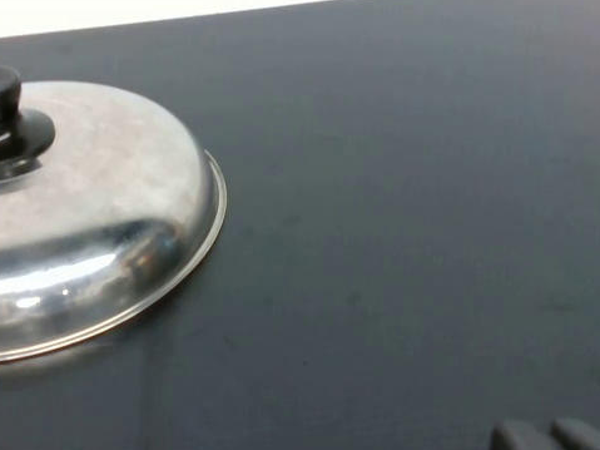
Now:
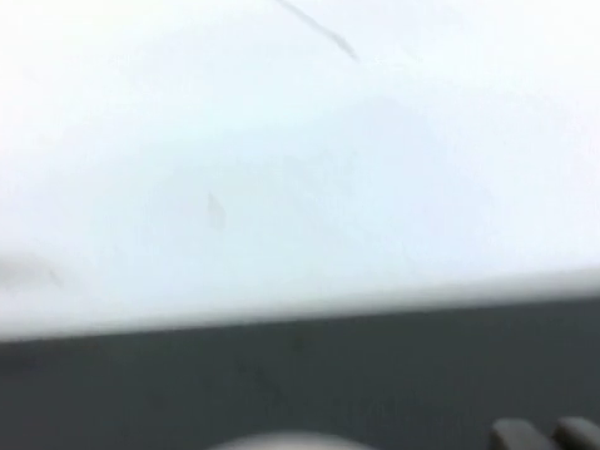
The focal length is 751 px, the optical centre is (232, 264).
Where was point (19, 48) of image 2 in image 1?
out of view
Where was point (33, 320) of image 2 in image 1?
out of view
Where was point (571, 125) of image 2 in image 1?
out of view
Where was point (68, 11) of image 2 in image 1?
out of view
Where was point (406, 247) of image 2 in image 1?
out of view
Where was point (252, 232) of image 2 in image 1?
out of view
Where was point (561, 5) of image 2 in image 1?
out of view
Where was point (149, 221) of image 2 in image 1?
out of view
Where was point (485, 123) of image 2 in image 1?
out of view
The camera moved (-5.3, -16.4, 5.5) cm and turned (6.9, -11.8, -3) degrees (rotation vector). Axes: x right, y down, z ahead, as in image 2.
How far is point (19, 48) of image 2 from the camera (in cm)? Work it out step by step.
Match in image 1: out of view, so can't triangulate
Depth ≈ 47.5 cm
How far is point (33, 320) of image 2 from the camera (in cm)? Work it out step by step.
Match in image 1: out of view, so can't triangulate
Depth ≈ 59.8 cm
